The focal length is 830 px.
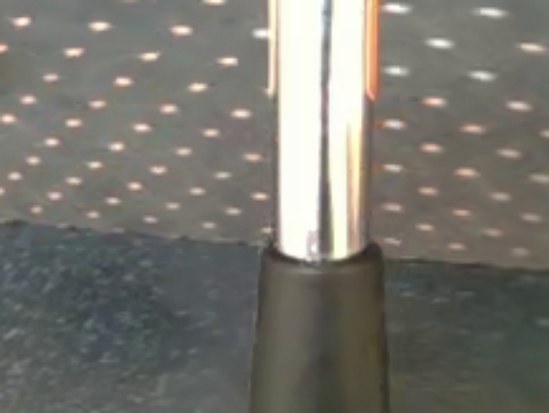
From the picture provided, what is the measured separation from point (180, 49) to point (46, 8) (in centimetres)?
4.6

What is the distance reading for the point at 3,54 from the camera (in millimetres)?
304

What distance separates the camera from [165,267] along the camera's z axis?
0.372m

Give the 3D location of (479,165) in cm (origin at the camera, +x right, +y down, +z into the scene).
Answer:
(8.1, -1.6, 32.2)

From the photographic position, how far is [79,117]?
0.332 meters

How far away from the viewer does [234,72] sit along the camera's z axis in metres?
0.296

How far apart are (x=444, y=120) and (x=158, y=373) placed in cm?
16.0

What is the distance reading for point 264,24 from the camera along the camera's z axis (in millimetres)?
273

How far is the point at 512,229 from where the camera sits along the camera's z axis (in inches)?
13.91

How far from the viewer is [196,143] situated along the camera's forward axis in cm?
33.6

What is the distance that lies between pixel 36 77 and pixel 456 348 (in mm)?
203

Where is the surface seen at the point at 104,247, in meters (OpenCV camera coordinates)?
(-0.076, 0.019, 0.379)

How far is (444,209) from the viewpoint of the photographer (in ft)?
1.153

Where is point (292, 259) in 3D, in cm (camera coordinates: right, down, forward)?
(0.2, 0.5, 8.2)

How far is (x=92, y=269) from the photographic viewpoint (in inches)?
14.79
